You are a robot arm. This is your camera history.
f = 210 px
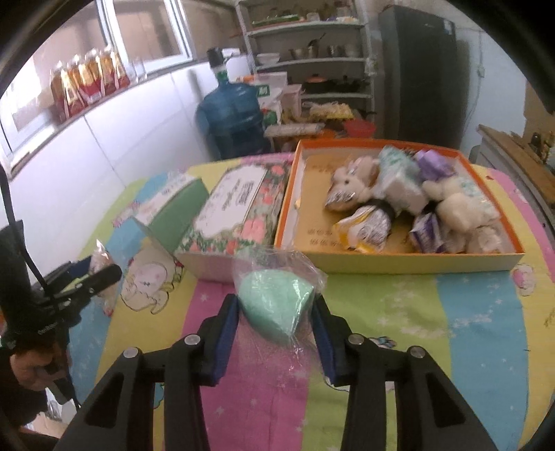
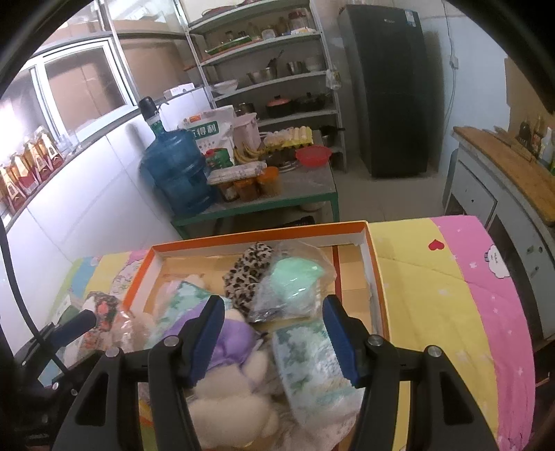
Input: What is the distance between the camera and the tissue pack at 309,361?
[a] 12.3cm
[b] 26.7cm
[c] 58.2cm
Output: a
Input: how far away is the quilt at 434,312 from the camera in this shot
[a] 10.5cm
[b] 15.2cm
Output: b
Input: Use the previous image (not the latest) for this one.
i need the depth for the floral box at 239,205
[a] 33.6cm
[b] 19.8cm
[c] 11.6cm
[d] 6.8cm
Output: b
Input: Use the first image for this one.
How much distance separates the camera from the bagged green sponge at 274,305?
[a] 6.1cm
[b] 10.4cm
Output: b
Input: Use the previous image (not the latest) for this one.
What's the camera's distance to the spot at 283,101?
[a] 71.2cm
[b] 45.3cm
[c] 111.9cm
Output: c
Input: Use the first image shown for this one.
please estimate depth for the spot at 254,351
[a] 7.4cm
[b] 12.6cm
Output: b
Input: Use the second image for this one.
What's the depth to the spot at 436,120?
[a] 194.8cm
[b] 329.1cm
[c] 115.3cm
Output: c
